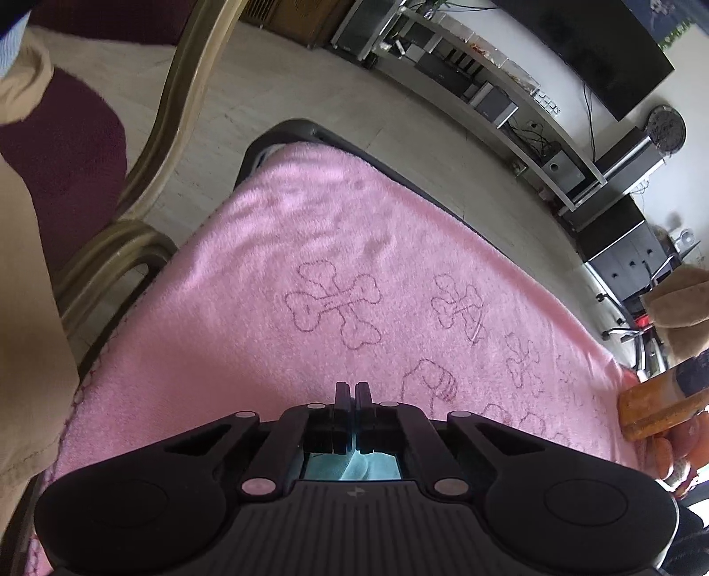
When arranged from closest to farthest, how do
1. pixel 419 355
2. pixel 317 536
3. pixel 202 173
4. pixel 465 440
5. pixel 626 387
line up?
1. pixel 317 536
2. pixel 465 440
3. pixel 419 355
4. pixel 626 387
5. pixel 202 173

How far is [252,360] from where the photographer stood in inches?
6.51

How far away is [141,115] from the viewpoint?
0.65 metres

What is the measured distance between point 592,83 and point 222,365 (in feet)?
7.67

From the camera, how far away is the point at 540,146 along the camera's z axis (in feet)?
5.63

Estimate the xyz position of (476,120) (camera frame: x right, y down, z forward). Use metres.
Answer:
(0.746, -1.212, 1.716)

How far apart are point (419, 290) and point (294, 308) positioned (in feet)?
0.35

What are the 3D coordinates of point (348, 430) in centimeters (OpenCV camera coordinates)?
(-0.3, 3.8, 10.4)

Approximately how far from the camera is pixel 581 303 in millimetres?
1465

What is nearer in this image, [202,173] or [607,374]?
[607,374]

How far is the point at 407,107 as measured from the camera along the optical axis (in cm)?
151.0

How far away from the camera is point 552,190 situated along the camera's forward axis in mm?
1725

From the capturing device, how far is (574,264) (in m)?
1.70

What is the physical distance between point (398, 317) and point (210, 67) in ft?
0.70

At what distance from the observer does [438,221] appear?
312 millimetres

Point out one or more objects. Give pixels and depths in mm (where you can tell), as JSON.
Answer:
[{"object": "wooden chair", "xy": [177, 133], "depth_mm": 168}, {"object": "pink towel", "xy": [346, 248], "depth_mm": 237}, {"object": "teal garment", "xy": [355, 465]}]

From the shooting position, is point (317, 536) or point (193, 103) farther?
point (193, 103)

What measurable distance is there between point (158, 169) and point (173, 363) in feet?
0.43
